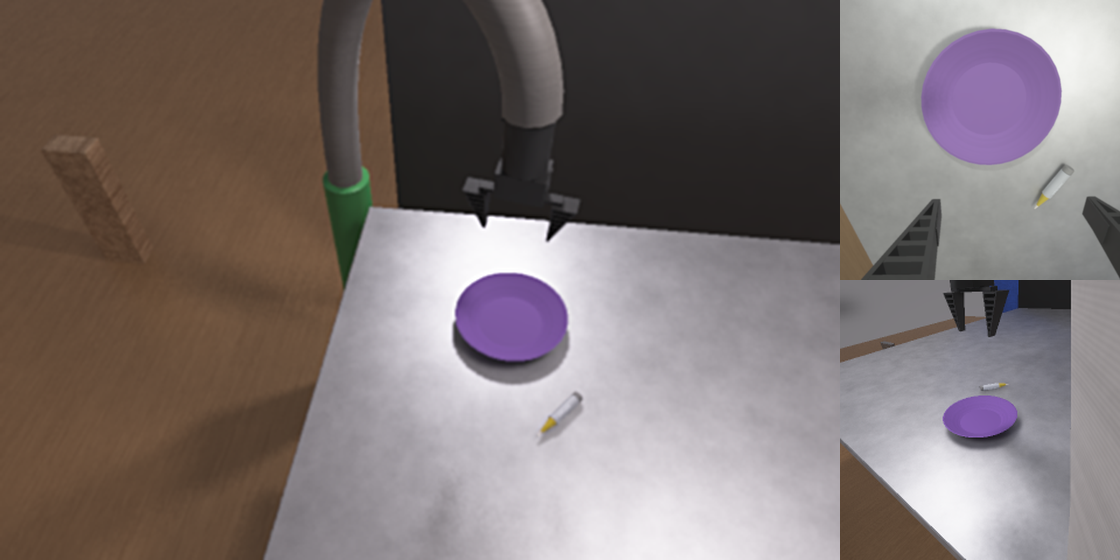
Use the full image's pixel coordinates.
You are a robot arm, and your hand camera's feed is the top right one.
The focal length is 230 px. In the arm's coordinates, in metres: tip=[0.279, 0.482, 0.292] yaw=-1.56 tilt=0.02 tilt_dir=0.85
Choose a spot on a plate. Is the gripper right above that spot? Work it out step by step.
Plate: pixel (991, 97)
Spot straight below the gripper: (984, 104)
Offset right in the picture ≈ 0.009 m
Offset up in the picture ≈ 0.009 m
Picture right, in the arm's axes = (cos(yaw), sin(yaw)) = (cos(-1.56), sin(-1.56)) = (0.011, -1.000)
Picture up, in the arm's axes = (-sin(yaw), cos(yaw)) = (1.000, 0.011)
Move = offset right × picture right + offset up × picture up = 0.009 × (0.011, -1.000) + 0.009 × (1.000, 0.011) = (0.009, -0.009) m
Goal = tip + move = (0.279, 0.482) + (0.009, -0.009) = (0.288, 0.473) m
Distance to move = √(0.009² + (-0.009)²) = 0.013 m
Lined up (within 0.02 m)? 0.013 < 0.02, so yes
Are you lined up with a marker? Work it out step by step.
Marker: pixel (1055, 184)
Spot straight below the gripper: (984, 104)
Offset right in the picture ≈ 0.110 m
Offset up in the picture ≈ -0.126 m
Picture right, in the arm's axes = (cos(yaw), sin(yaw)) = (cos(-1.56), sin(-1.56)) = (0.011, -1.000)
Picture up, in the arm's axes = (-sin(yaw), cos(yaw)) = (1.000, 0.011)
Move = offset right × picture right + offset up × picture up = 0.110 × (0.011, -1.000) + (-0.126) × (1.000, 0.011) = (-0.125, -0.111) m
Goal = tip + move = (0.279, 0.482) + (-0.125, -0.111) = (0.154, 0.371) m
Distance to move = √((-0.125)² + (-0.111)²) = 0.167 m
Lined up (within 0.02 m)? 0.167 ≥ 0.02, so no
